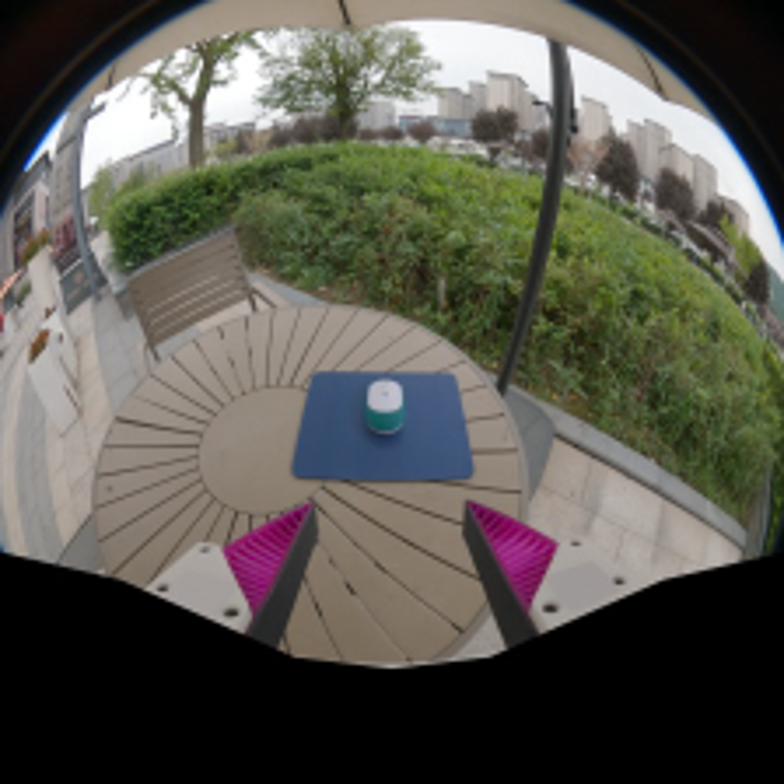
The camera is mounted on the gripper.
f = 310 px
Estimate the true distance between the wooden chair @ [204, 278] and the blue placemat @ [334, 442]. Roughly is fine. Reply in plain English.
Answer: About 93 centimeters, straight-line.
